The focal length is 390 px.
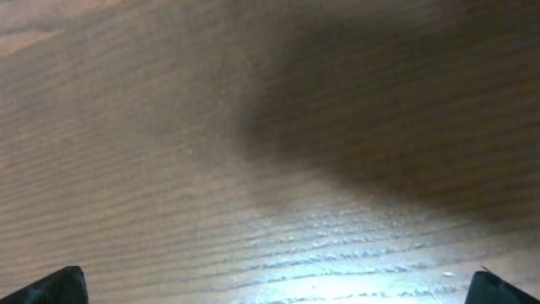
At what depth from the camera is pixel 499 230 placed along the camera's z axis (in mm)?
139

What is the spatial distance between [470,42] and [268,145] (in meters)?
0.088

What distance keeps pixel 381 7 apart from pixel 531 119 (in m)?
0.070

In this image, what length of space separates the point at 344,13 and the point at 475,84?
0.058 meters

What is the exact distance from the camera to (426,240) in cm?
14.6

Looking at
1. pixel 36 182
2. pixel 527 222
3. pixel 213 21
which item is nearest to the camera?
pixel 527 222

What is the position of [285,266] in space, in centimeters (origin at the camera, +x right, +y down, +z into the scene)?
(0.7, 4.9, 16.2)

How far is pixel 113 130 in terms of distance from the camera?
190mm

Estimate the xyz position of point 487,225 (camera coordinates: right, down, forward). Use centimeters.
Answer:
(8.1, 2.7, 14.0)

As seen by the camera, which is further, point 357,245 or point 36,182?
point 36,182

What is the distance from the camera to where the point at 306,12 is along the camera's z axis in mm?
163

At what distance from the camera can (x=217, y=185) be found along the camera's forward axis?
0.173 m

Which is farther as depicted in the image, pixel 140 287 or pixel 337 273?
pixel 140 287

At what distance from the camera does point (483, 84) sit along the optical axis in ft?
0.467

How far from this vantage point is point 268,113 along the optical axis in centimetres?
16.7

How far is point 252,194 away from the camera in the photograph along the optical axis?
168 mm

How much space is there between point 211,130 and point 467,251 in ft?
0.378

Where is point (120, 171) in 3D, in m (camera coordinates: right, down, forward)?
(-0.072, 0.010, 0.188)

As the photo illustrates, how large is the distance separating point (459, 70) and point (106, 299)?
189 millimetres

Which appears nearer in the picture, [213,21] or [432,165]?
[432,165]

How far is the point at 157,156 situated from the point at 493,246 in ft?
0.478

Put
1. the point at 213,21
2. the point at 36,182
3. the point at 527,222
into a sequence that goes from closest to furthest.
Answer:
the point at 527,222
the point at 213,21
the point at 36,182

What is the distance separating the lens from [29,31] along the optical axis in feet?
0.680
